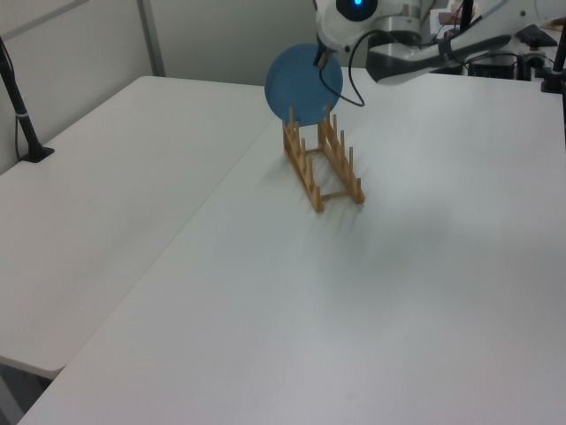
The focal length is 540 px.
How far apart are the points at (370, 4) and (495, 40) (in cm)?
21.9
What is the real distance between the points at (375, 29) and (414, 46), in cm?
7.8
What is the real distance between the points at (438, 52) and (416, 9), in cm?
10.8
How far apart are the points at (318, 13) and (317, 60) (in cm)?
14.4
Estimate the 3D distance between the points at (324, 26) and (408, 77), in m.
0.195
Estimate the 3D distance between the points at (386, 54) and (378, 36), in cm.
3.9
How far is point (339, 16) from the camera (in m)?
0.953
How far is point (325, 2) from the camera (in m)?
1.076
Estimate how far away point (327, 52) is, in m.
1.172
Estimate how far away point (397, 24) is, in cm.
98.0
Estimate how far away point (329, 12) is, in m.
0.980
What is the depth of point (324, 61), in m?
1.216
